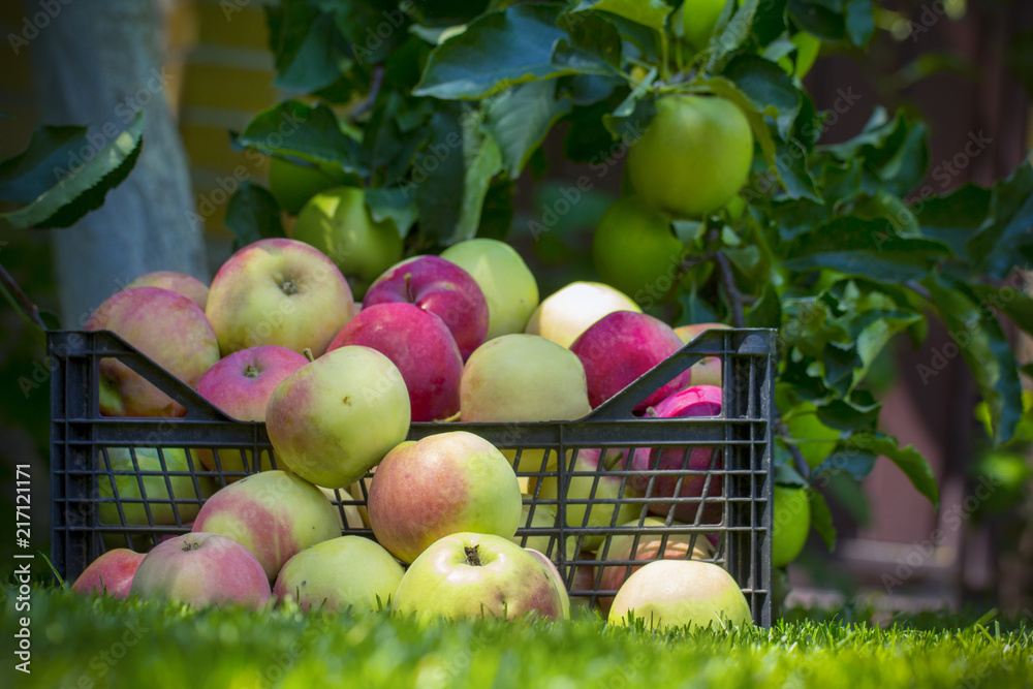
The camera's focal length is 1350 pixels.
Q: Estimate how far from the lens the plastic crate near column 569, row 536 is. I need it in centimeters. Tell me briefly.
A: Maybe 79.4 cm.
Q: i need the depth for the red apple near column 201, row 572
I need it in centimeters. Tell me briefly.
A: About 67.3 cm from the camera.
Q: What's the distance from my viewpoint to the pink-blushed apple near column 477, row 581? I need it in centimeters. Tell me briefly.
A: The camera is 66.3 cm from the pink-blushed apple near column 477, row 581.
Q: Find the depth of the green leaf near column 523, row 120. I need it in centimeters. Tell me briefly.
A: I'd say 94.1 cm.
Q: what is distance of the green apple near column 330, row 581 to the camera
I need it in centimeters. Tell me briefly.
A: The camera is 70.1 cm from the green apple near column 330, row 581.
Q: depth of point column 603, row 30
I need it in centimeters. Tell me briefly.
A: Maybe 89.5 cm.
